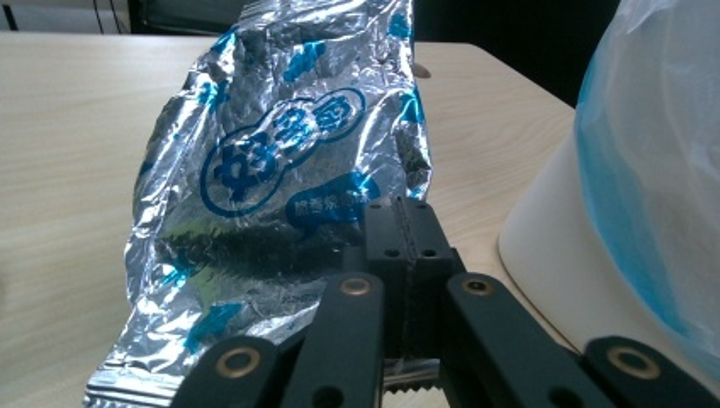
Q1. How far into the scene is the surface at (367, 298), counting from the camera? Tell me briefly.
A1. Looking through the camera, the surface at (367, 298) is about 2.6 inches away.

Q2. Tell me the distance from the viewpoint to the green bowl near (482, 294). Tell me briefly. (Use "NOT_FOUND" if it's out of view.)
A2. NOT_FOUND

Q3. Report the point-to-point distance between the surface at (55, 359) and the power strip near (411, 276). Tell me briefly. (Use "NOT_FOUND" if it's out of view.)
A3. NOT_FOUND

